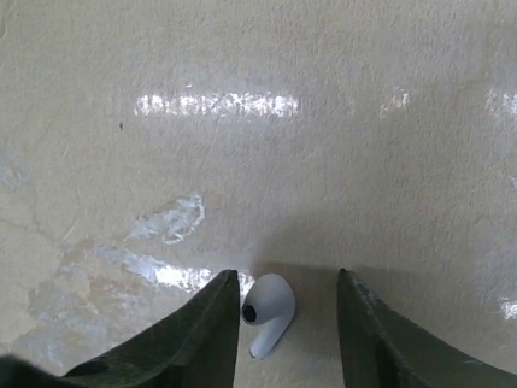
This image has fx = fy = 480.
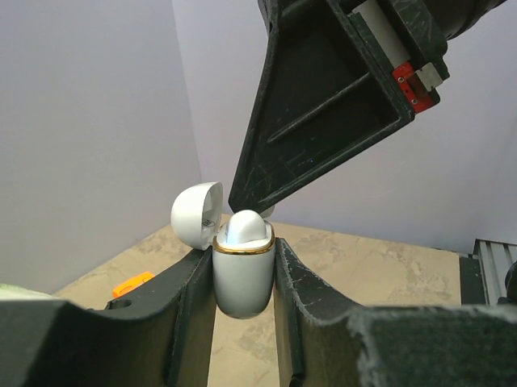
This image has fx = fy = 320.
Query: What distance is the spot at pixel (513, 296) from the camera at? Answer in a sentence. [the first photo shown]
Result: The picture puts the spot at pixel (513, 296) at a depth of 0.132 m.
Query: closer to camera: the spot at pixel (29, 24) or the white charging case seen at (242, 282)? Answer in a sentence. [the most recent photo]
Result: Looking at the spot at pixel (29, 24) and the white charging case seen at (242, 282), what sits nearer the lens is the white charging case seen at (242, 282).
